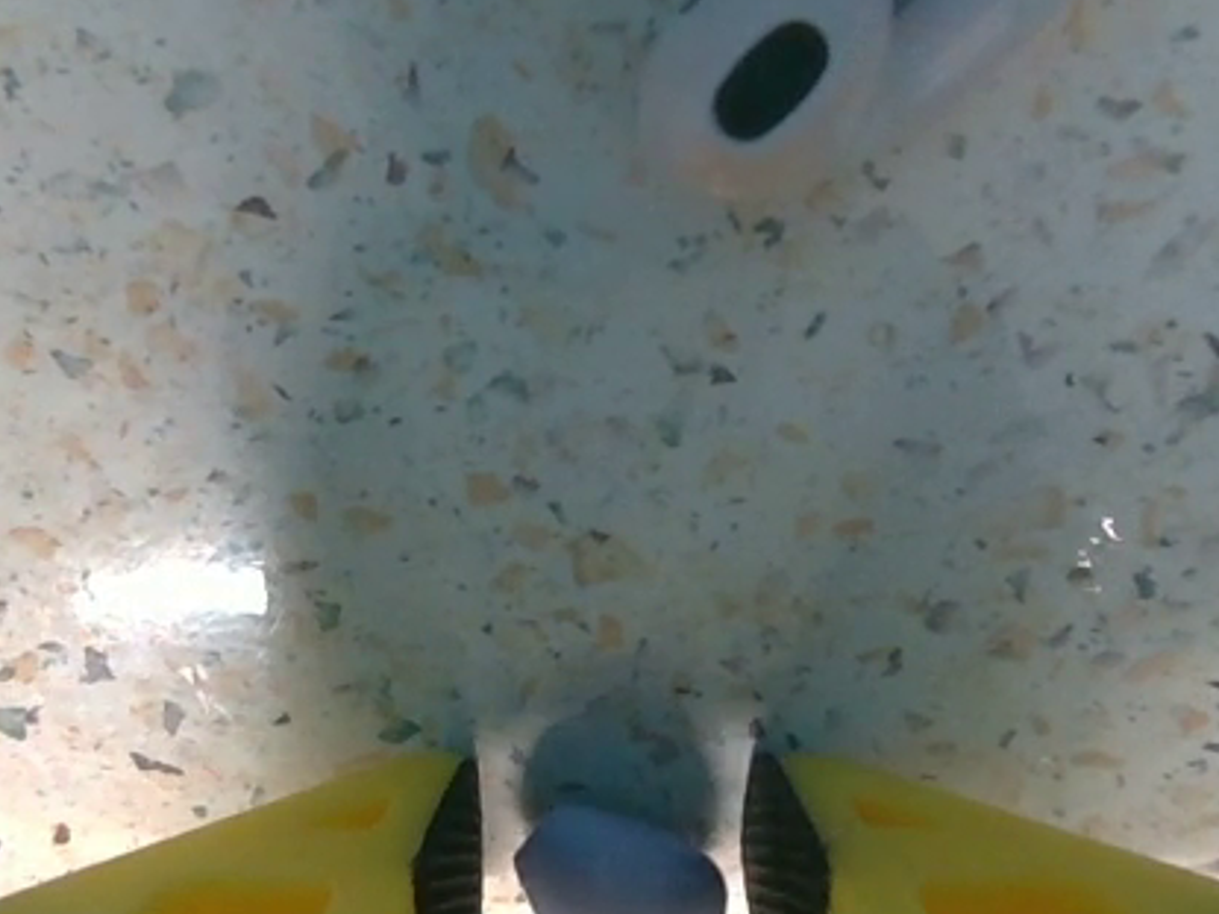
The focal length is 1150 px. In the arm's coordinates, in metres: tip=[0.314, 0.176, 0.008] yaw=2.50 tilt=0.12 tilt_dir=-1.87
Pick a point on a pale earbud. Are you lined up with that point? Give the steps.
Pale earbud: pixel (612, 909)
Where the gripper would land: (617, 809)
Offset right in the image: about 0.000 m
Offset up in the image: about -0.003 m
Image right, in the arm's axes = (cos(yaw), sin(yaw)) = (cos(2.50), sin(2.50)) = (-0.801, 0.598)
Image up, in the arm's axes = (-sin(yaw), cos(yaw)) = (-0.598, -0.801)
Move = offset right * image right + offset up * image up = 0.000 * (-0.801, 0.598) + (-0.003) * (-0.598, -0.801) = (0.002, 0.002) m
Goal = tip + move = (0.314, 0.176) + (0.002, 0.002) = (0.316, 0.178) m
Distance to move = sqrt(0.002^2 + 0.002^2) = 0.003 m
Lined up (within 0.02 m)? 0.003 < 0.02, so yes
